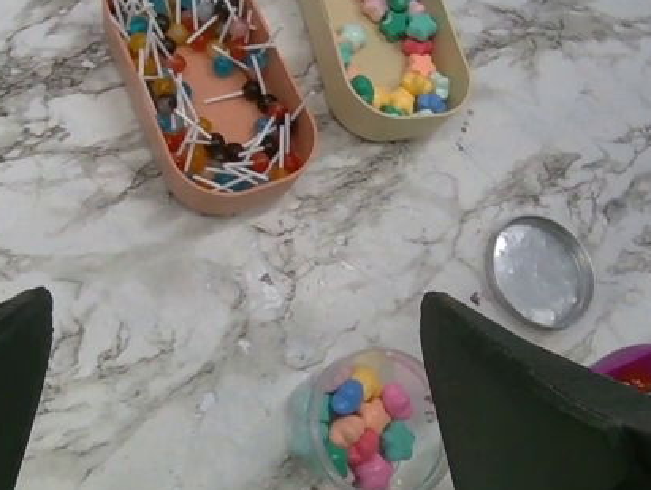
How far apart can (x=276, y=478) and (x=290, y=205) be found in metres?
0.178

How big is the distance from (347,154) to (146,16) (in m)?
0.173

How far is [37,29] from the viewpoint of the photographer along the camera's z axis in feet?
1.360

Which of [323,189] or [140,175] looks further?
[323,189]

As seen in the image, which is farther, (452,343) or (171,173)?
(171,173)

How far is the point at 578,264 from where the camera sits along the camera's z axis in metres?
0.494

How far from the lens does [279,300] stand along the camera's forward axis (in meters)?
0.409

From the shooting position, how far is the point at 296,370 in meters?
0.398

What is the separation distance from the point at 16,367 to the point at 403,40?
446 millimetres

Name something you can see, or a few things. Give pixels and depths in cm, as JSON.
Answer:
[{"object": "round silver lid", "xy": [542, 270], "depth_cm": 48.2}, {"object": "cup", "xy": [366, 432], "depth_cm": 37.8}]

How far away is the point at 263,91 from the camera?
43.6 cm

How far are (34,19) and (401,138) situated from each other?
27.9cm

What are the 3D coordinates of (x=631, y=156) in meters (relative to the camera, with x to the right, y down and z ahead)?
(0.259, -0.076, 0.551)

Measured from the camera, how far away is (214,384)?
378 millimetres

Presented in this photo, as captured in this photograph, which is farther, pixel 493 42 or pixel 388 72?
pixel 493 42

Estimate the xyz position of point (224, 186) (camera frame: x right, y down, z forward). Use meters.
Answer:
(-0.066, -0.038, 0.399)

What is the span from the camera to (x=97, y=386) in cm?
35.5

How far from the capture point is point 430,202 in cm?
47.1
